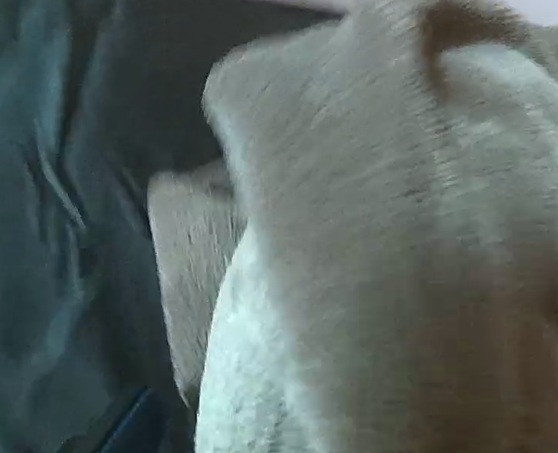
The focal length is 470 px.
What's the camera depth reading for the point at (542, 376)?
The camera is 7.3 centimeters from the point at (542, 376).
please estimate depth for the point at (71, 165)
16.9 centimeters or so.
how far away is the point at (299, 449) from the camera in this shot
The camera is 7.8 centimeters from the point at (299, 449).
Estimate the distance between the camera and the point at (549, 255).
Depth: 8.1 centimeters.
